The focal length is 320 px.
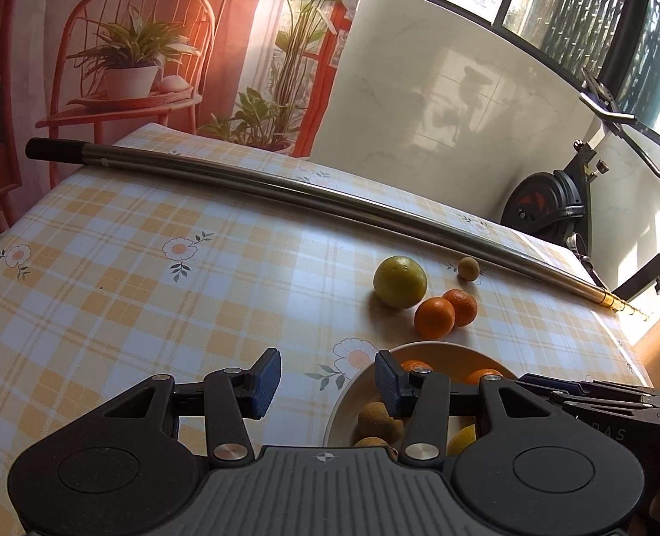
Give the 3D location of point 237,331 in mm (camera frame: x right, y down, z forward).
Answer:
(-66, 45, 221)

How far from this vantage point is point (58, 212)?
0.245 meters

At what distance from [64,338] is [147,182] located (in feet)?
0.716

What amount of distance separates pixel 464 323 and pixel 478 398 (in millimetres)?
210

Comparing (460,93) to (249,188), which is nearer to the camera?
(249,188)

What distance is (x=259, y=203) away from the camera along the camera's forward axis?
0.351 meters

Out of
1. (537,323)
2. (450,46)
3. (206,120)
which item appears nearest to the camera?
(537,323)

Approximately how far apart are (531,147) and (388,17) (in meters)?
0.904

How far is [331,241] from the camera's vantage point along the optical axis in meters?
0.334

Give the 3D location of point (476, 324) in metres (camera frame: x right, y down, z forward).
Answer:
(0.150, 0.057, 0.305)

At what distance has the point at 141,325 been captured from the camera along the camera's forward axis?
0.645 feet

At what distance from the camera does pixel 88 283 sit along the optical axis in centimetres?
20.4

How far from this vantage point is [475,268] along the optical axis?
34.6 cm

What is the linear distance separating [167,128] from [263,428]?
0.504m

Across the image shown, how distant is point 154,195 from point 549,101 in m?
1.641

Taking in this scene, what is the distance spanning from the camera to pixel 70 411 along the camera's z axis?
13.3cm

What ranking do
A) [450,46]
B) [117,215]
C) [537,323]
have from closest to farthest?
1. [117,215]
2. [537,323]
3. [450,46]

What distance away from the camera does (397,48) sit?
1088mm

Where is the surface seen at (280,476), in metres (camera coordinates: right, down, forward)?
(-0.009, 0.038, 0.049)

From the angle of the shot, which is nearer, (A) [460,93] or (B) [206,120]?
(B) [206,120]

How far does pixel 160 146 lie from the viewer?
0.400m

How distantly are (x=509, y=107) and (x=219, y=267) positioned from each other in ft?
4.950
